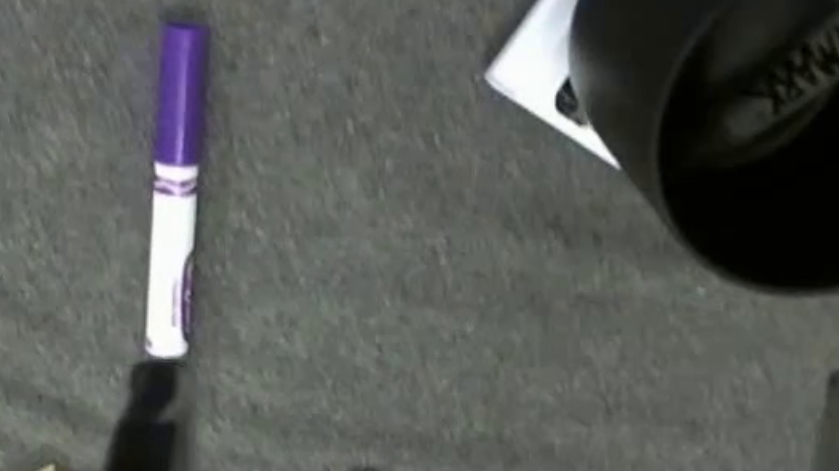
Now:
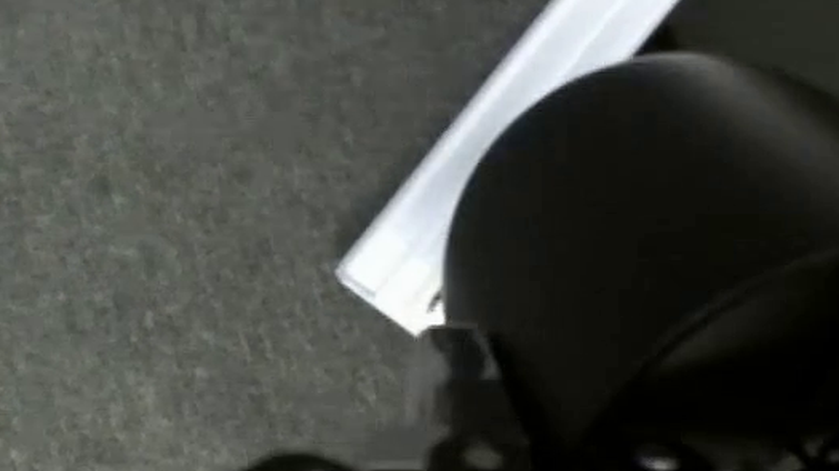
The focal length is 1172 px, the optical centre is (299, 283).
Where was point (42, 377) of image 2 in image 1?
[278, 175]
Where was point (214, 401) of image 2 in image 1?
[400, 183]
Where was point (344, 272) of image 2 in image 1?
[491, 76]
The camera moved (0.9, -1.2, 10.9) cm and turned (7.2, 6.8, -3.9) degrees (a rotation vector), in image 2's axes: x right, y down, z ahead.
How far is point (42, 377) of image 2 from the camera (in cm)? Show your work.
Same point in image 1: (278, 175)
Lens distortion: small
With the camera's turn undone = (278, 175) rotated by (-7.2, -6.8, 3.9) degrees = (141, 316)
Disparity in x = 141 - 42 = 99 px
Pixels from centre = 141 - 299 = -158 px
Depth = (focal length * move right - pixels from centre * move ahead) / disparity = (1172 * 0.9 - (-158) * 10.9) / 99 = (1054.8 - (-1722.2)) / 99 = 2777 / 99 = 28.1 cm
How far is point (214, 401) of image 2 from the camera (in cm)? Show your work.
Same point in image 1: (400, 183)
Lens distortion: small
With the camera's turn undone = (400, 183) rotated by (-7.2, -6.8, 3.9) degrees = (262, 333)
Disparity in y = 333 - 401 = -68 px
Pixels from centre = 333 - 283 = 50 px
Depth = (focal length * move down - pixels from centre * move ahead) / disparity = (1172 * (-1.2) - 50 * 10.9) / (-68) = (-1406.4 - 545) / (-68) = -1951.4 / (-68) = 28.7 cm
